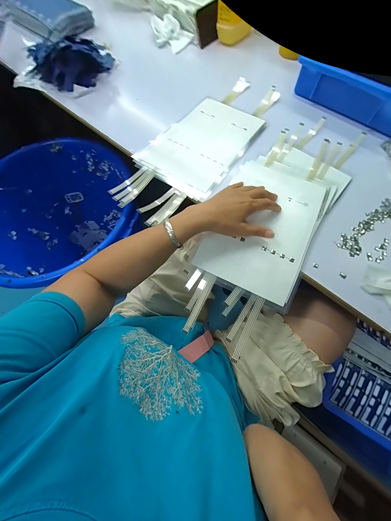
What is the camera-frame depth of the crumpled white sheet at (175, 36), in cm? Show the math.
Opposite edges: (151, 16), (186, 47)
Physical size parallel to the image plane ≈ 14.1 cm
Size in the image = √((186 − 151)² + (47 − 16)²) = 47 px
Focal length ≈ 200 px
Distance = focal length × physical size ÷ size in the image = 200 × 14.1 ÷ 47 = 60.0 cm
